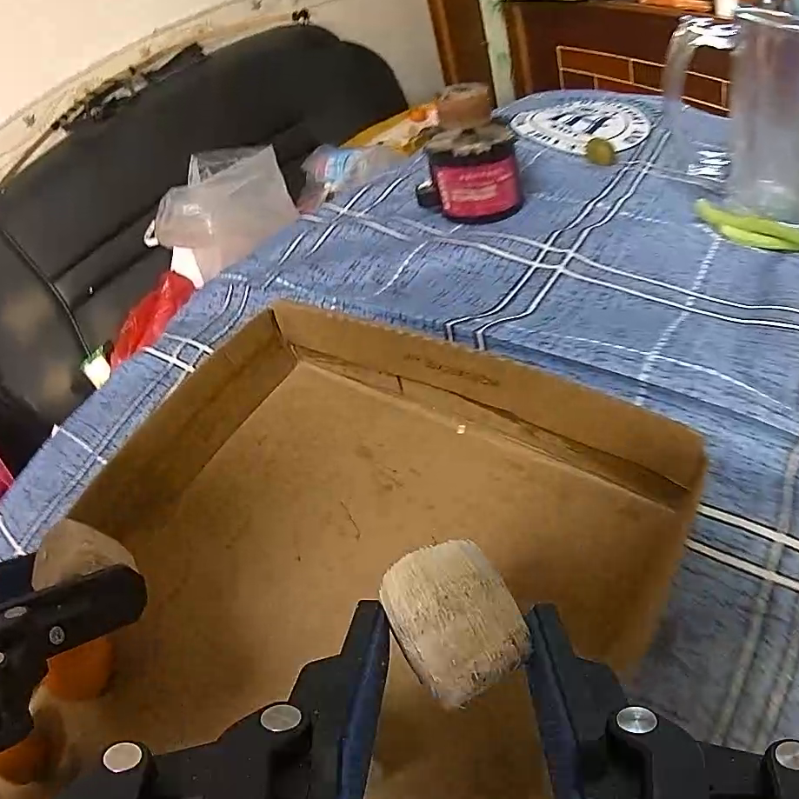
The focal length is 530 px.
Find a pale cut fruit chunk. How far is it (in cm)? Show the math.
Pixel: (454, 632)
Edge pixels: (402, 652), (505, 585)
Size in the image = √((505 - 402)² + (652 - 585)²) = 123 px
True size ≈ 2.6 cm
Depth = focal length × true size / size in the image = 530 × 2.6 / 123 = 11.2 cm
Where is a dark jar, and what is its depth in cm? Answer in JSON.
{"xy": [473, 172], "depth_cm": 28.7}
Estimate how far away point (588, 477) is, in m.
0.194
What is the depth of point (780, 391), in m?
0.191
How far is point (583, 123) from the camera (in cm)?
38.1
